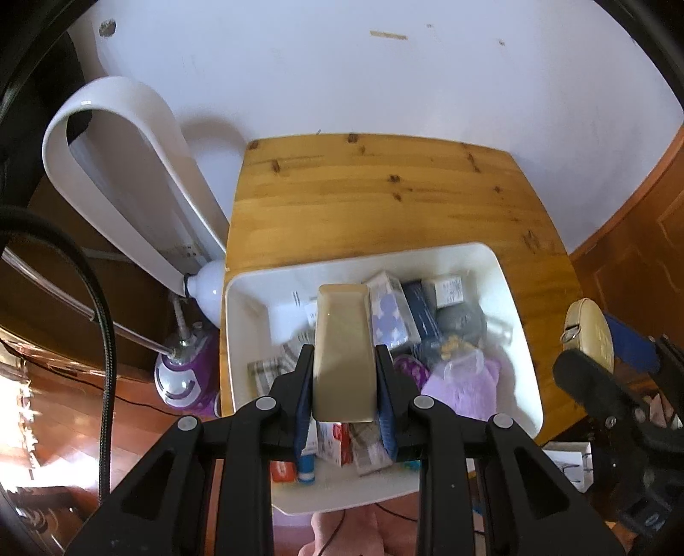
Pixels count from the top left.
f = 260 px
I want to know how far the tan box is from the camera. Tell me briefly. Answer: 0.097 m from the camera.
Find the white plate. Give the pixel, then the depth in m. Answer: I can't tell, because I don't see any white plate.
